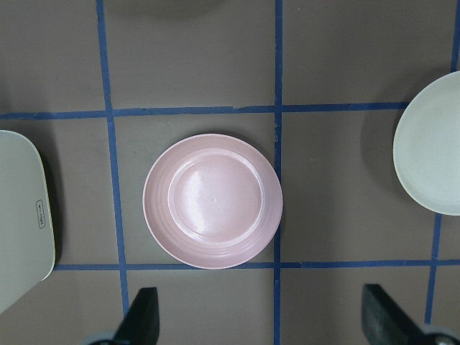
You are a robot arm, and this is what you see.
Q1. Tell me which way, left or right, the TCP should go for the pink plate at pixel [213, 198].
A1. Left.

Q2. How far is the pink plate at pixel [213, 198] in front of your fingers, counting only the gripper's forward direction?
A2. 34.3cm.

